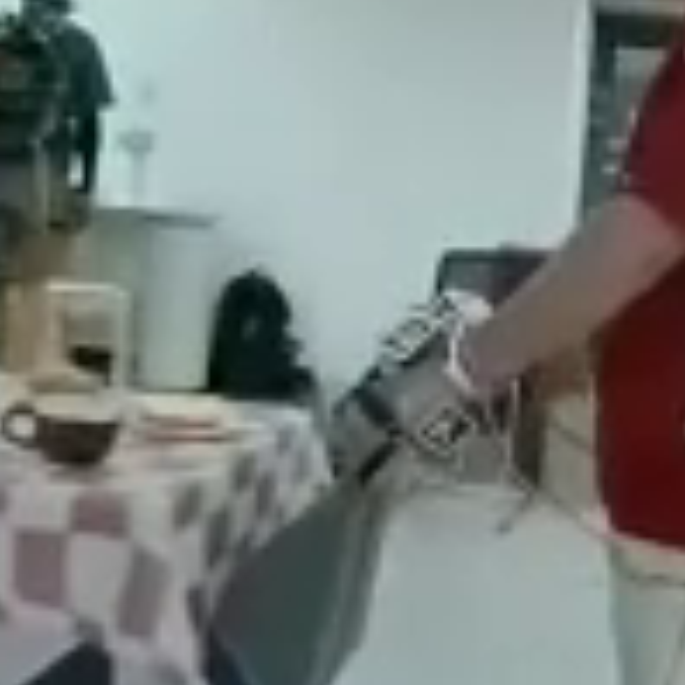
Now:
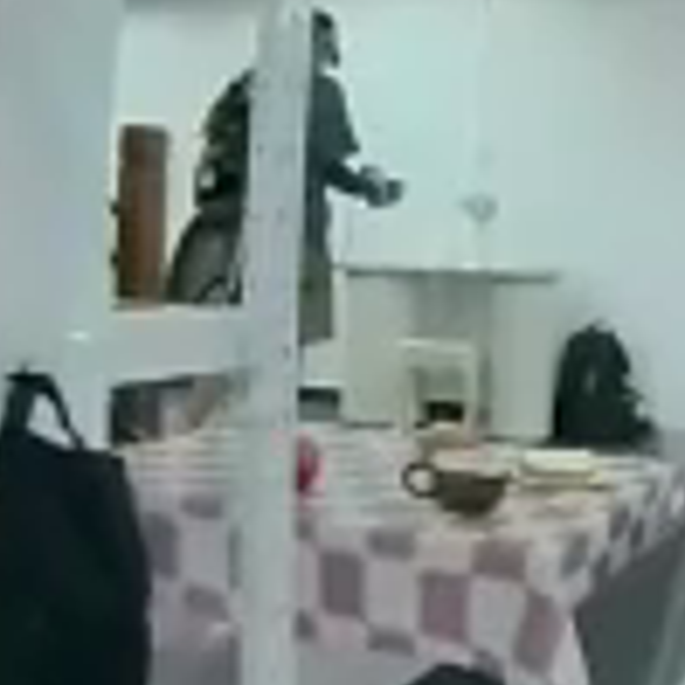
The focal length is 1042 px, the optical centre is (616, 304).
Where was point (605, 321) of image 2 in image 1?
[264, 267]
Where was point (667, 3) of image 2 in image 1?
out of view
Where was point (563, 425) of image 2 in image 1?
[217, 375]
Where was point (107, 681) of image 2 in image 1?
out of view
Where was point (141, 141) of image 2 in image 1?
out of view
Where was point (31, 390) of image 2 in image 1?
out of view
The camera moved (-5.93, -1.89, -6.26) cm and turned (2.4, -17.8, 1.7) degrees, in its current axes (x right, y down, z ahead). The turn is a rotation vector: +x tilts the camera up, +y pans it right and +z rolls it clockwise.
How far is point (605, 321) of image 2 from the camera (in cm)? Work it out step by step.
In image 1: (264, 267)
Lens distortion: too large to triangulate
Depth ≈ 450.3 cm
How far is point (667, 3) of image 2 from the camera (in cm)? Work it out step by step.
In image 1: out of view, so can't triangulate
Depth ≈ 447.0 cm
